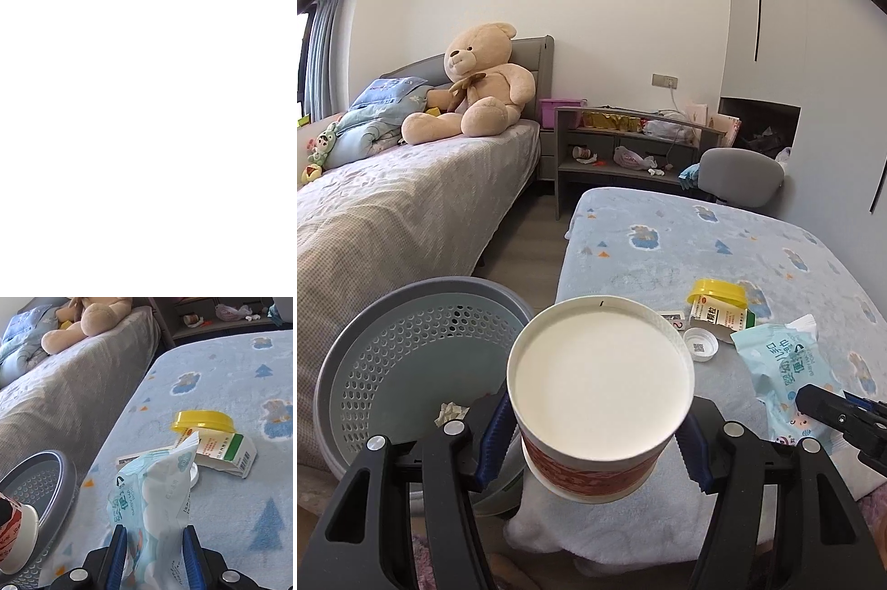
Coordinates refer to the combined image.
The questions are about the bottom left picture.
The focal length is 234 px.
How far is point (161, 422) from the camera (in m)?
0.359
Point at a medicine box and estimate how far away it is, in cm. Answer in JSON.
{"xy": [225, 449], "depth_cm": 23.3}
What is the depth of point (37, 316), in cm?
136.9
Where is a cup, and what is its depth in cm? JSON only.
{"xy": [5, 544], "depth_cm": 15.0}
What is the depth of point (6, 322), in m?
1.671
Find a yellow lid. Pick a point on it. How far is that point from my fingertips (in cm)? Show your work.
Where the fingertips would meet: at (157, 537), depth ~ 12.9 cm
Yellow lid: at (202, 421), depth ~ 23.0 cm
Forward = object depth - fingertip depth = 23.0 - 12.9 = 10.1 cm
Right of the fingertips ~ 4.7 cm
Down from the fingertips ~ -9.0 cm
Distance = sqrt(forward**2 + right**2 + down**2) = sqrt(10.1**2 + 4.7**2 + (-9.0)**2) = 14.3 cm
